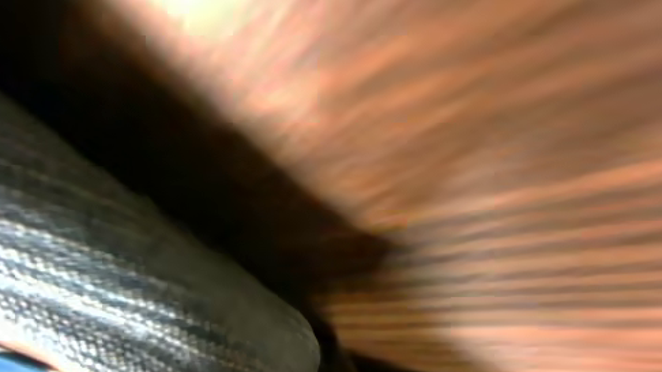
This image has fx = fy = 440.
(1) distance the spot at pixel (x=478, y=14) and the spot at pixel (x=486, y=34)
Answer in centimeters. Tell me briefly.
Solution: Looks like 0.2 centimeters.
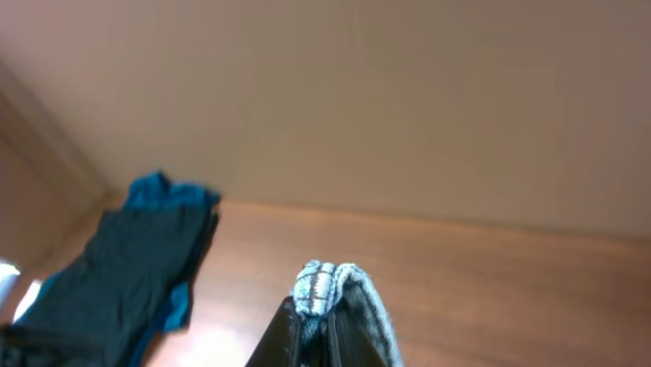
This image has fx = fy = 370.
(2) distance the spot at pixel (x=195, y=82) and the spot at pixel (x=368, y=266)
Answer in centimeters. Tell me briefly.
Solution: Looks like 42.7 centimeters.
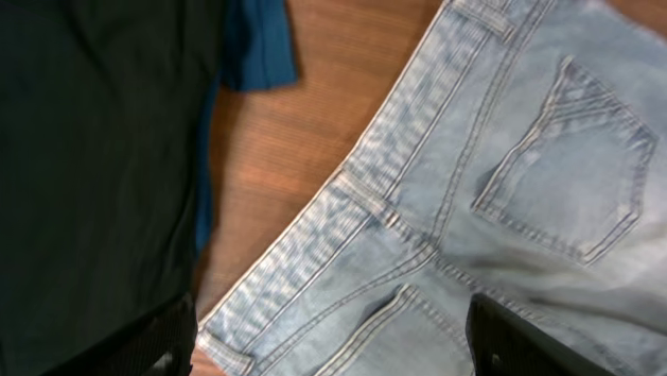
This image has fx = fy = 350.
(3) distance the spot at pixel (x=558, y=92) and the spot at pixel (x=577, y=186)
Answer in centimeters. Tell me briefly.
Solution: Looks like 7.6 centimeters.
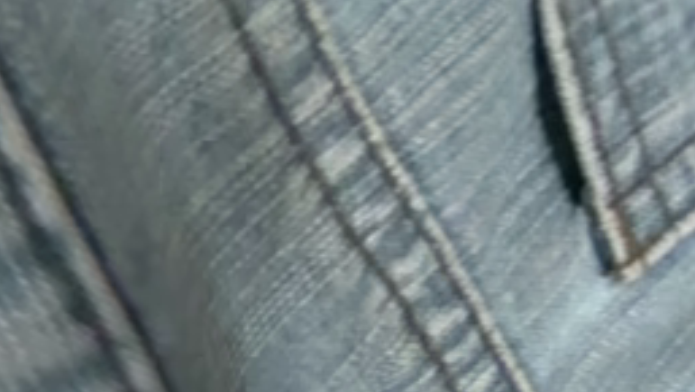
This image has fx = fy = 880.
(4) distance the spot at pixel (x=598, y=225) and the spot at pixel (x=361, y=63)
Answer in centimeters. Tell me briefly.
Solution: Looks like 4.1 centimeters.
